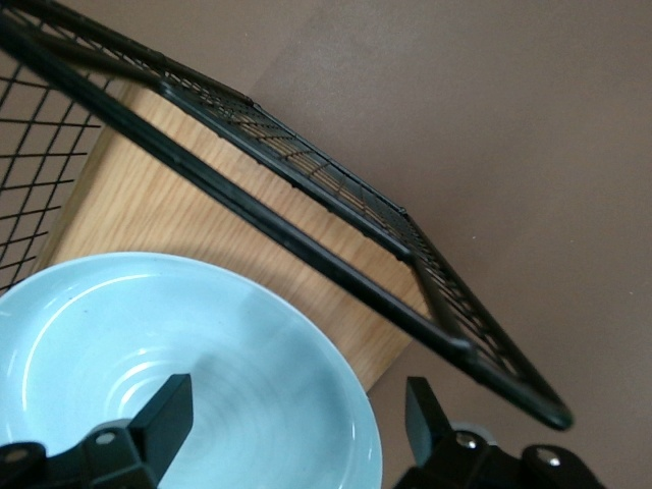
In this wrist-cam shot, is the round pale blue plate seen at (98, 328) right of the fingers?

No.

What's the forward offset of the round pale blue plate seen at (98, 328) from the fingertips along the tool axis?

0.007 meters.

Need the vertical delta between the gripper's pointing axis and the round pale blue plate seen at (98, 328) in tool coordinates.

Up: 0.024 meters.

